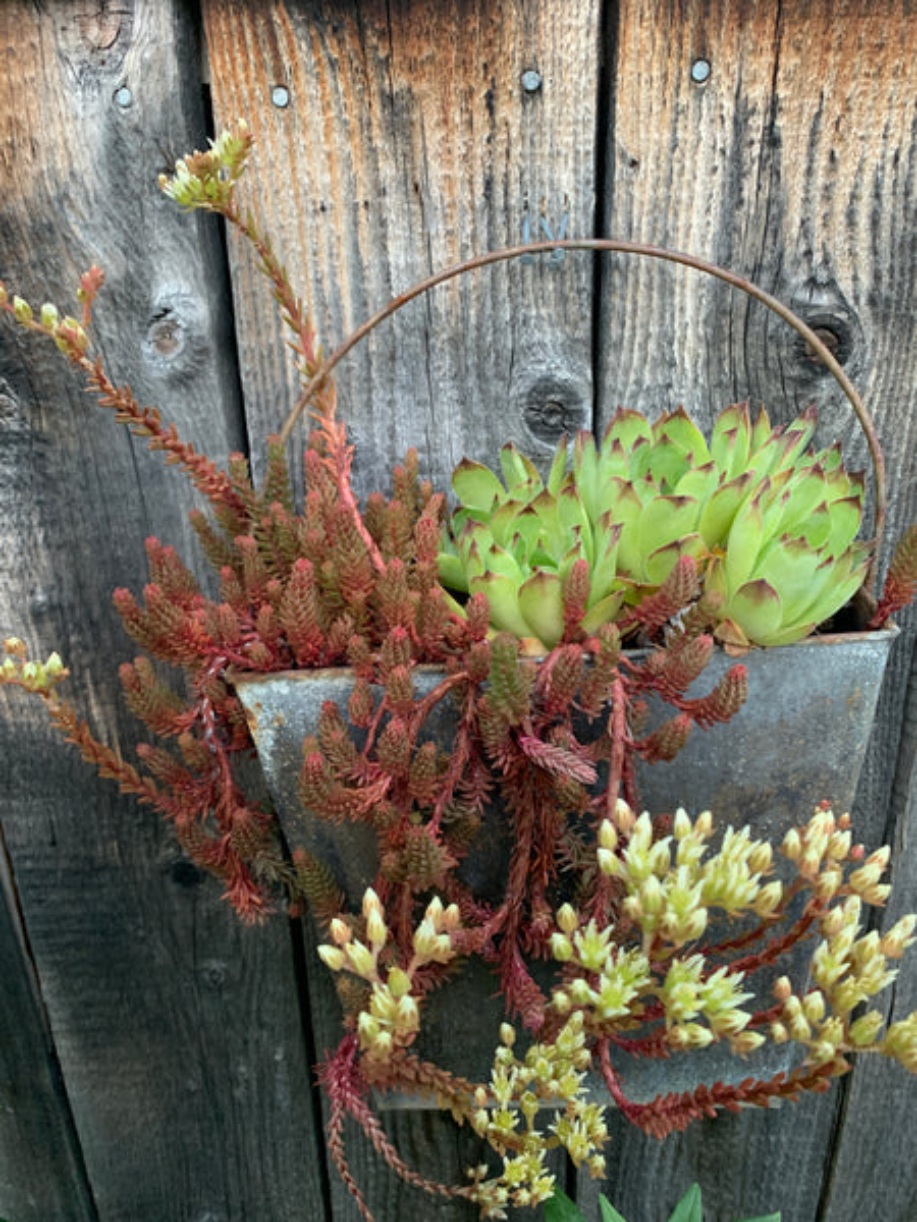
[request] From the camera's point of view, which is nearer: the yellow flower cluster at pixel (683, 874) or the pointed succulent leaf at pixel (744, 544)? Answer in a sentence.
[reply] The closer one is the yellow flower cluster.
[request] Let's figure out how wide the galvanized metal planter is. [inches] Tell me briefly.
[reply] 8 inches wide.
[request] 3 inches of clearance, enough for the yellow flower cluster at pixel (683, 874)? (Y/N)
[reply] Y
[request] Please compute the straight-line distance between the wire hanging hoop at pixel (651, 255) and the galvanized metal planter at pixel (712, 770). [inches] Answer in a sentence.
[reply] I get 8 inches.
